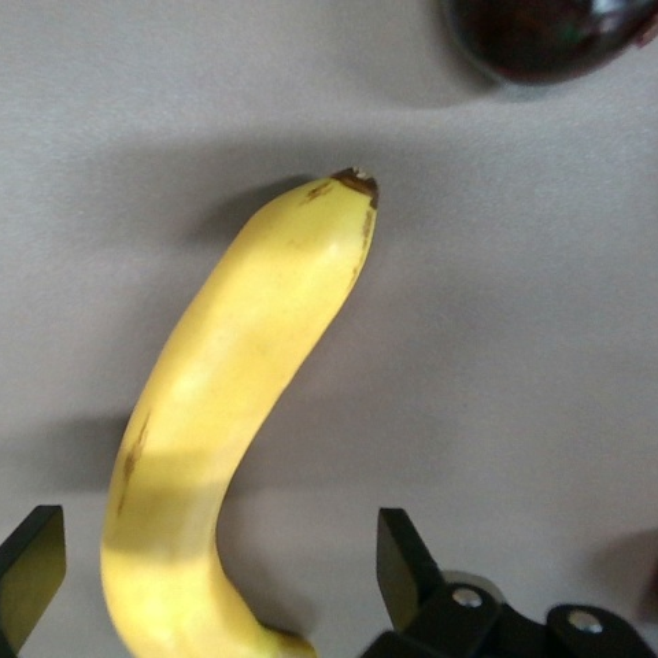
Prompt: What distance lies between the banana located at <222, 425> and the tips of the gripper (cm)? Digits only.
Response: 3.9

